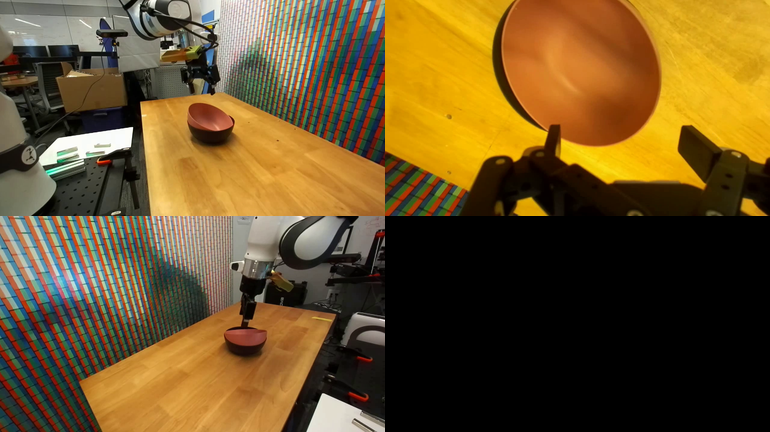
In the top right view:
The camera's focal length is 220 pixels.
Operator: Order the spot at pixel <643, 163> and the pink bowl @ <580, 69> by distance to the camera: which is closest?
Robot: The pink bowl @ <580, 69>.
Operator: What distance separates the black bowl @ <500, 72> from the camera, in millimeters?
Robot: About 259 millimeters.
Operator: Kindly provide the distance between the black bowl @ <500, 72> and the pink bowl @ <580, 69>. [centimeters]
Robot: About 10 centimeters.
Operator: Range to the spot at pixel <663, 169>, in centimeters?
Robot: About 37 centimeters.
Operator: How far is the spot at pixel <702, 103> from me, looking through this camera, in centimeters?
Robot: About 31 centimeters.
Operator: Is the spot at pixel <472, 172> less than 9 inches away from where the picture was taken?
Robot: No.
